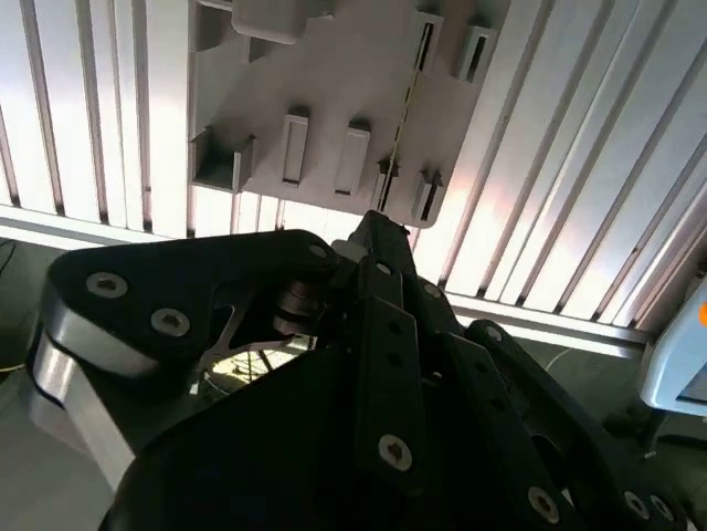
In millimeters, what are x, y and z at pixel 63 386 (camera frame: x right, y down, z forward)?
(-50, 22, 76)

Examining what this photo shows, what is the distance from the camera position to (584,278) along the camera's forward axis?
40.7 centimetres

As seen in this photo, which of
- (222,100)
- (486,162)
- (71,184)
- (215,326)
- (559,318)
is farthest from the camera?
(559,318)

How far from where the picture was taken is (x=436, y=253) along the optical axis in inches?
15.77

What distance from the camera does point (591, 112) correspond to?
33.0 centimetres

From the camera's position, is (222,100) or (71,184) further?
(71,184)

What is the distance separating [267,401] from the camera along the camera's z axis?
0.240ft

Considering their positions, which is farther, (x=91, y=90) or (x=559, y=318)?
(x=559, y=318)

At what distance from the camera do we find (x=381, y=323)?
0.096 metres

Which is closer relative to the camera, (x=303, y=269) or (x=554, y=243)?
(x=303, y=269)

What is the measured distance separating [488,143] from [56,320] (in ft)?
1.095

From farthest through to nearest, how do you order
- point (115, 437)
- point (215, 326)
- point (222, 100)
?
1. point (222, 100)
2. point (215, 326)
3. point (115, 437)

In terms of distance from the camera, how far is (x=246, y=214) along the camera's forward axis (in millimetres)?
388

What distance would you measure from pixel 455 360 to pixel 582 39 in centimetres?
30.8

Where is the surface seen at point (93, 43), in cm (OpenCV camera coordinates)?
(-19.2, -16.2, 32.1)

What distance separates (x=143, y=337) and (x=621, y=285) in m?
0.446

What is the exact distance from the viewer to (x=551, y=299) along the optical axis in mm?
421

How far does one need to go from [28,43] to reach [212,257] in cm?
35.0

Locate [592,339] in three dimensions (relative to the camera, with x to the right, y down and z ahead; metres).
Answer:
(0.246, 0.078, 0.444)

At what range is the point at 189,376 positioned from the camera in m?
0.074

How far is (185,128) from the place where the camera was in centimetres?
35.1

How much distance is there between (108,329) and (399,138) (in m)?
0.300

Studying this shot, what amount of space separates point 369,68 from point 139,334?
29.2 centimetres
